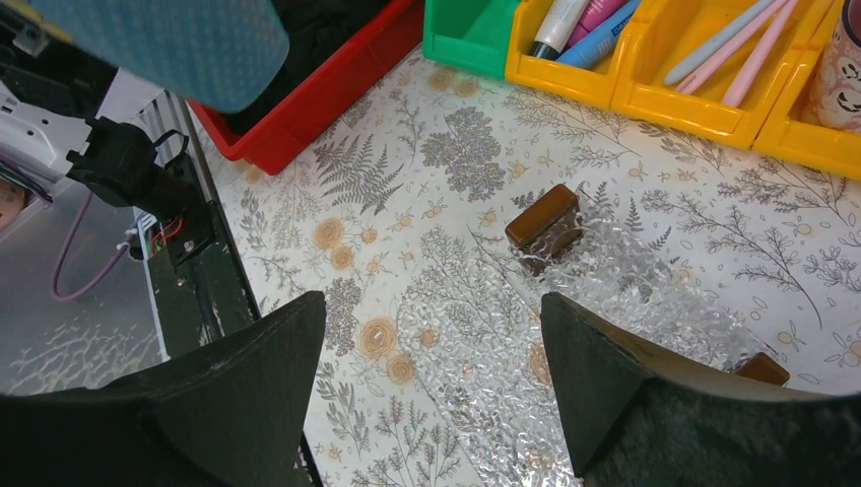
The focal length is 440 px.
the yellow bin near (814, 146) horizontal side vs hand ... right
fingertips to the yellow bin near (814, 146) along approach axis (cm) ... 19
